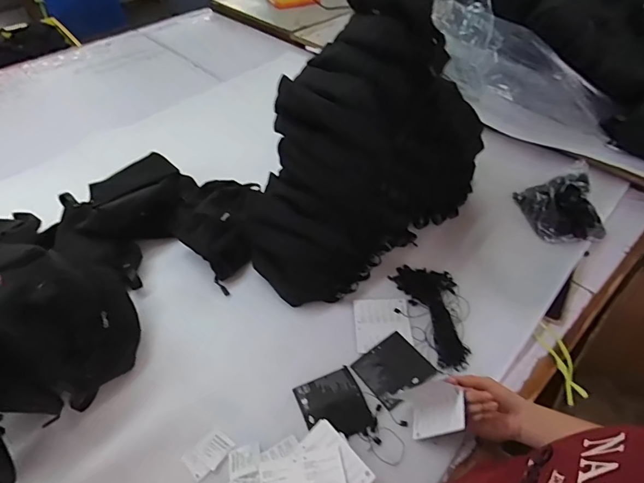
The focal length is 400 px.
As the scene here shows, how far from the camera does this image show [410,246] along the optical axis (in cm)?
78.4

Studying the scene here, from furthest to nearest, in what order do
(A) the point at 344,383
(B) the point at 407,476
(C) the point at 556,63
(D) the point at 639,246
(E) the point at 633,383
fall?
(E) the point at 633,383
(C) the point at 556,63
(D) the point at 639,246
(A) the point at 344,383
(B) the point at 407,476

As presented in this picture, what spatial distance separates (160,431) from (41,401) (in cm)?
15.8

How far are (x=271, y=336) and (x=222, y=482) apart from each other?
215 mm

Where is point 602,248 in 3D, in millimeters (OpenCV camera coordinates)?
(544, 13, 785)

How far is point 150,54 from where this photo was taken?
4.875 ft

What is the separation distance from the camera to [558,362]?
62.6 cm

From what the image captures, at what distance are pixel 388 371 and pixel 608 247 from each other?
20.55 inches

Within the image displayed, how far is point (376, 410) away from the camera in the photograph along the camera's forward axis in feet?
1.88

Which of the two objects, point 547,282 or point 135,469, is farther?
point 547,282

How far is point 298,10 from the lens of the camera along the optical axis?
1567 mm

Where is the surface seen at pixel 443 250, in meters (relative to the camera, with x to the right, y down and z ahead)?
(0.232, 0.017, 0.769)

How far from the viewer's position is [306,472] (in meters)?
0.49

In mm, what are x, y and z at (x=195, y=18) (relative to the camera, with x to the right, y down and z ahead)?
(-524, -925, 1683)

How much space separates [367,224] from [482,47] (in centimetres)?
53.1

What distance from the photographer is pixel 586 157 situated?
0.86m

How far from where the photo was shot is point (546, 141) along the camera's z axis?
2.988 feet

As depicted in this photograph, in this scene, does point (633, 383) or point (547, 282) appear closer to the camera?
point (547, 282)

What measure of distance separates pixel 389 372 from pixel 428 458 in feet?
0.41

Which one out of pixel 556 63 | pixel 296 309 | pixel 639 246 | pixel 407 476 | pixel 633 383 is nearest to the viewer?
pixel 407 476

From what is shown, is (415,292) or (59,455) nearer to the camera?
(59,455)

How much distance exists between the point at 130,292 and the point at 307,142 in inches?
16.45

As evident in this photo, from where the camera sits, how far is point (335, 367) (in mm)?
627
